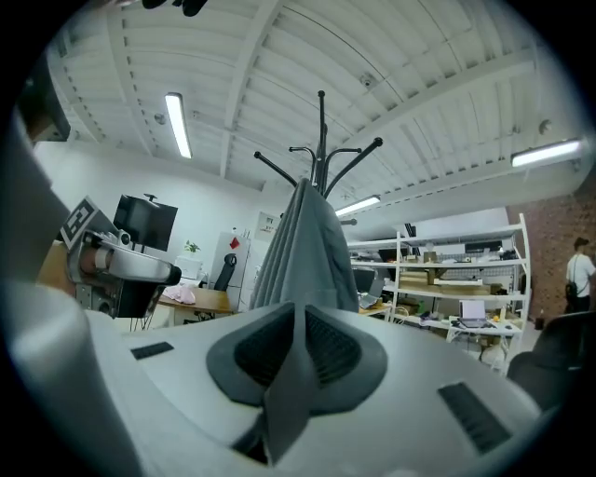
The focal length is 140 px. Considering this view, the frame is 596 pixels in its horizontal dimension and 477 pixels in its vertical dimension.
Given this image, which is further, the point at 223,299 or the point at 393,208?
the point at 393,208

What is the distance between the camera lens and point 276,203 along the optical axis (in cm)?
308.5

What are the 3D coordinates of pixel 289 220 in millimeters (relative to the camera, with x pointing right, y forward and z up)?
(-16, 228, 26)

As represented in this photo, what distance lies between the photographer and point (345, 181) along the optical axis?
99.16 inches

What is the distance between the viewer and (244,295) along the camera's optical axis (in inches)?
97.03

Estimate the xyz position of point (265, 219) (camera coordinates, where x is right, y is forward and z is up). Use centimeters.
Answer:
(-70.0, 292.3, 35.2)

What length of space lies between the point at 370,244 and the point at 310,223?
2835 millimetres

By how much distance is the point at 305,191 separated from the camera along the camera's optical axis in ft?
0.782

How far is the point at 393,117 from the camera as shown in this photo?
1017mm

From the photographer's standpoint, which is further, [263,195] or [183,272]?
[263,195]

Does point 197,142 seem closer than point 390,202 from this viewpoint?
Yes

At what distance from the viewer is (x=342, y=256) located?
0.216 metres

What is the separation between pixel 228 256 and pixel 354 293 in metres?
2.077

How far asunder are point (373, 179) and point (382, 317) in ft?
8.124

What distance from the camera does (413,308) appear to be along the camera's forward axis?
1681mm

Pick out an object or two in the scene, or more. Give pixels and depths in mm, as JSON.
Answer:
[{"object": "grey fabric", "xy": [303, 252], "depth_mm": 195}, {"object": "rack", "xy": [321, 141], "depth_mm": 396}]

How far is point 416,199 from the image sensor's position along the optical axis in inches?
91.37

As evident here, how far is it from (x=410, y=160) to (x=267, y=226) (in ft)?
9.203
